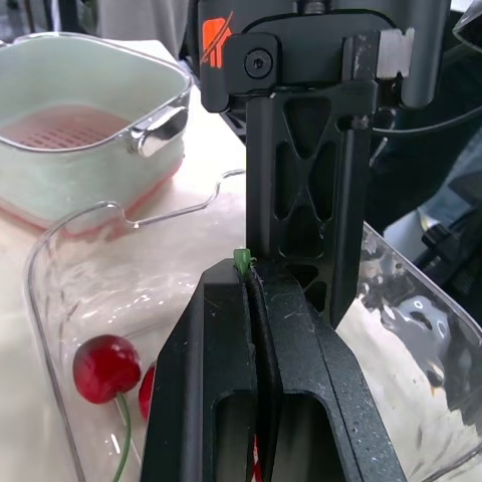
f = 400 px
Prompt: Looking at the picture, what's the actual width of the small handle at (153, 133)? In metres, please.
Response: 0.019

Prompt: Is the green stem nearer the camera than the small handle at (153, 133), or is it the reverse?
Response: green stem

